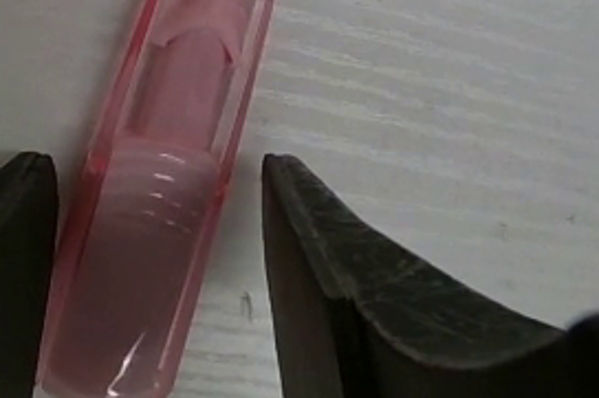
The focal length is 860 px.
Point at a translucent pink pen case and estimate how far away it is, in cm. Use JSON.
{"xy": [144, 216], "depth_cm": 14.9}
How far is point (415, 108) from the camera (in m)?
0.16
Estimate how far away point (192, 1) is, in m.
0.15
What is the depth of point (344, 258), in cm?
9.4
